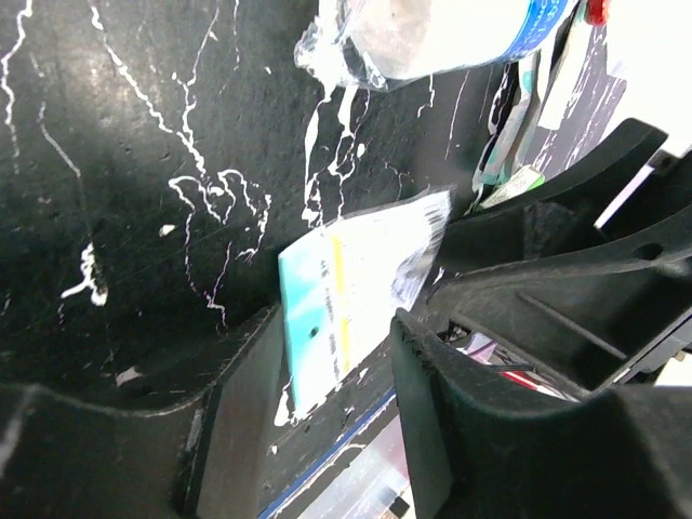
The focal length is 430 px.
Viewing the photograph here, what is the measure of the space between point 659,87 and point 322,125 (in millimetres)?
569

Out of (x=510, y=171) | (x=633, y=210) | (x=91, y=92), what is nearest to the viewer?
(x=91, y=92)

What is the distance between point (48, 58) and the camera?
66 mm

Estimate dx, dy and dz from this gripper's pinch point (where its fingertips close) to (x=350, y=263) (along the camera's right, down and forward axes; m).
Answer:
(0.007, -0.019, 0.017)

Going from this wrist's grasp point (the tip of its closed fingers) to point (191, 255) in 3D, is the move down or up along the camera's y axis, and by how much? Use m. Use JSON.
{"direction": "up", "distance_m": 0.021}

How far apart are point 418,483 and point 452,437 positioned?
33 millimetres

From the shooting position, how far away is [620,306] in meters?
0.169

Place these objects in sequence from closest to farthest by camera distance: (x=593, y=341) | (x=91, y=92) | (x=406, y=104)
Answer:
(x=91, y=92) < (x=406, y=104) < (x=593, y=341)

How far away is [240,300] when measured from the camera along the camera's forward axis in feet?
0.435

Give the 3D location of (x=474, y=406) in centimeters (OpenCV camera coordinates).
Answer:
(2.0, 2.1, 6.2)

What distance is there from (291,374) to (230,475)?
0.089m

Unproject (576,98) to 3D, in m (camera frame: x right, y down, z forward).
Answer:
(0.190, -0.130, 0.334)

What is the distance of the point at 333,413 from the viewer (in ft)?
0.839

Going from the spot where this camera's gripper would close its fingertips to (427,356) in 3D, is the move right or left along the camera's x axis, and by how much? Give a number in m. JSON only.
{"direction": "right", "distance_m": 0.022}

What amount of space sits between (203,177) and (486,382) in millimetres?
76

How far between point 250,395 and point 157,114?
0.206 feet

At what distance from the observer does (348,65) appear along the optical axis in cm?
10.3

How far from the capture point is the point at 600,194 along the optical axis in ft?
0.651

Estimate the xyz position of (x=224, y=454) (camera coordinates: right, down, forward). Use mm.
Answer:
(-20, 34, 75)

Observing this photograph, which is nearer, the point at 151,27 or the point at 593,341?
the point at 151,27

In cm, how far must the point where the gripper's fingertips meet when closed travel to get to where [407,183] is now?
6.9

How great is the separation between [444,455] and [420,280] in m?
0.156

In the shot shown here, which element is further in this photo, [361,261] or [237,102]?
[361,261]

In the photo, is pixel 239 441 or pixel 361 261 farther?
pixel 361 261

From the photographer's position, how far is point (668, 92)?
49.8cm

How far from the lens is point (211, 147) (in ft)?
0.320

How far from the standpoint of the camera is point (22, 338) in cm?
8.5
